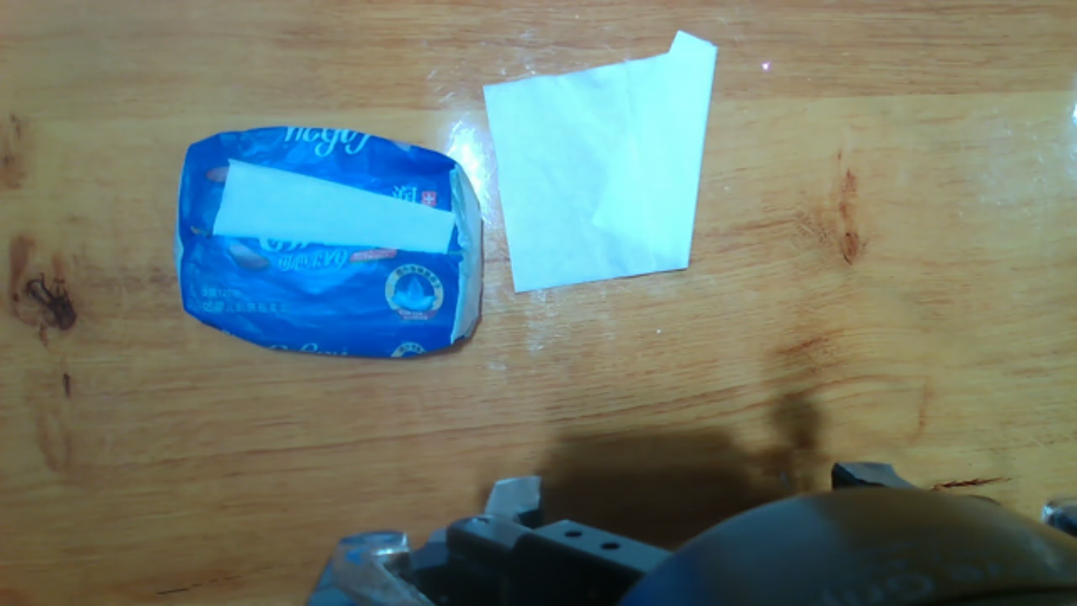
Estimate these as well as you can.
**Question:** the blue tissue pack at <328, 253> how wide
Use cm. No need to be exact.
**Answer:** Around 15 centimeters, I'd say.

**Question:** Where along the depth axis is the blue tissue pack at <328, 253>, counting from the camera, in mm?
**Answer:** It's about 385 millimeters away.

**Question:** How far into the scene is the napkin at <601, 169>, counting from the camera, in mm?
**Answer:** About 423 millimeters from the camera.

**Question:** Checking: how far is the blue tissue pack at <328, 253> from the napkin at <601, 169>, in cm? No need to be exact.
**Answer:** ~15 centimeters

